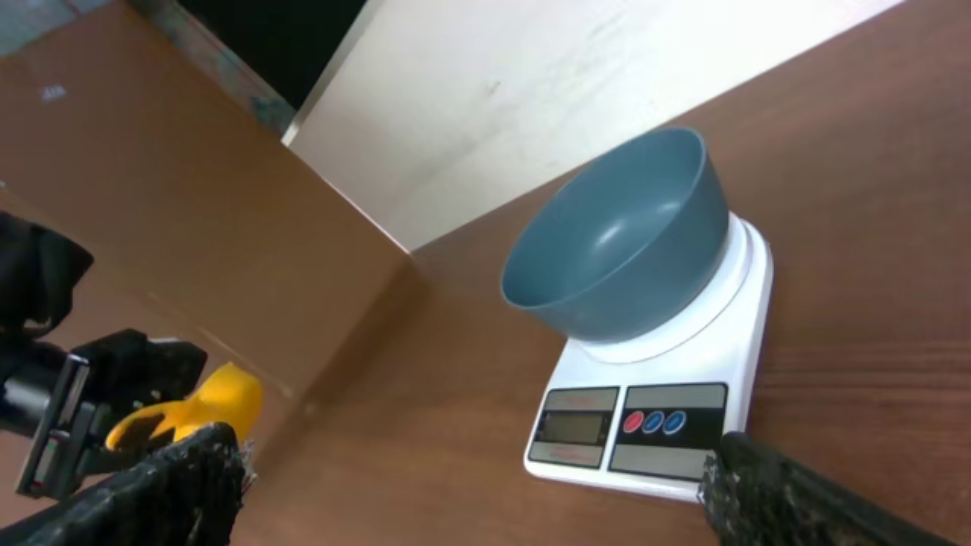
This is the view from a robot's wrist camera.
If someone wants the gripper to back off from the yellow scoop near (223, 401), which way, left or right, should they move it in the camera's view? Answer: Right
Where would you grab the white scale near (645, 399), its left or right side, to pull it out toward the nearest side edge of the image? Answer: Right
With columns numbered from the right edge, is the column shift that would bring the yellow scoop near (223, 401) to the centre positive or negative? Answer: Negative
